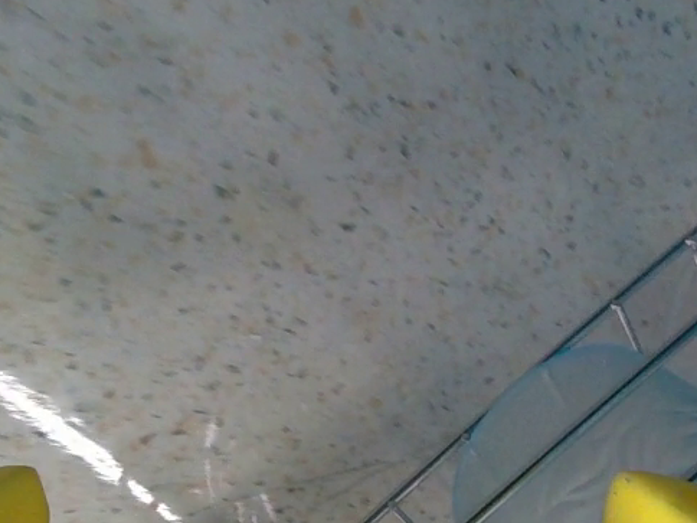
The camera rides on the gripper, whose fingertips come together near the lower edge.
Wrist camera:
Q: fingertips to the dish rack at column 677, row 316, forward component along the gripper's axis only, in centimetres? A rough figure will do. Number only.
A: 12
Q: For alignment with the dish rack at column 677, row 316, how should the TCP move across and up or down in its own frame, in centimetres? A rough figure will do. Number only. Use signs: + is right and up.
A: (+14, -3)
